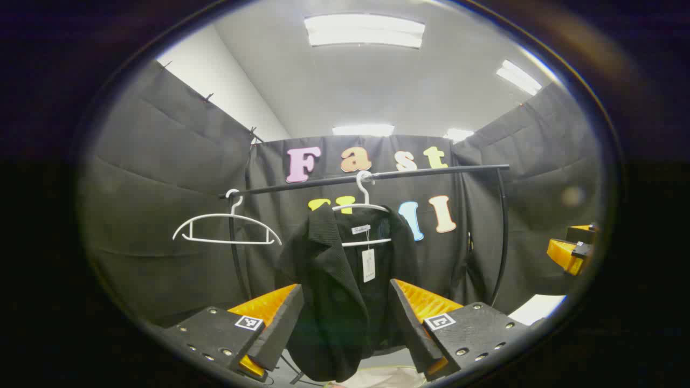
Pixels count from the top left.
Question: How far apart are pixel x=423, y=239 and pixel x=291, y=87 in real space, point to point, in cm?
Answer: 245.6 cm

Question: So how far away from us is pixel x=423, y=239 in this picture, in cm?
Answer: 107.0 cm

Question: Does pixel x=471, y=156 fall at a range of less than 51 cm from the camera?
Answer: no

